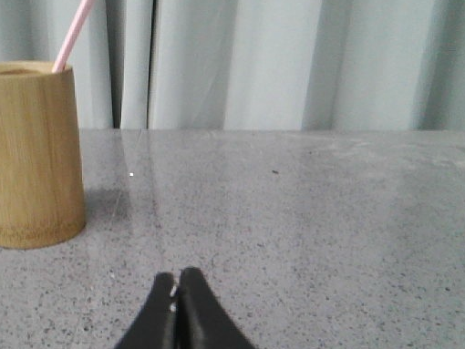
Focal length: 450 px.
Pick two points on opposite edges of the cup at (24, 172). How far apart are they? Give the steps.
Actual size ≈ 15.3 cm
Endpoints: (14, 61), (31, 247)
Apparent size = √((31 - 14)² + (247 - 61)²) = 187 px
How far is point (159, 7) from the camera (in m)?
0.631
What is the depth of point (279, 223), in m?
0.387
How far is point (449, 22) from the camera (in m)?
0.650
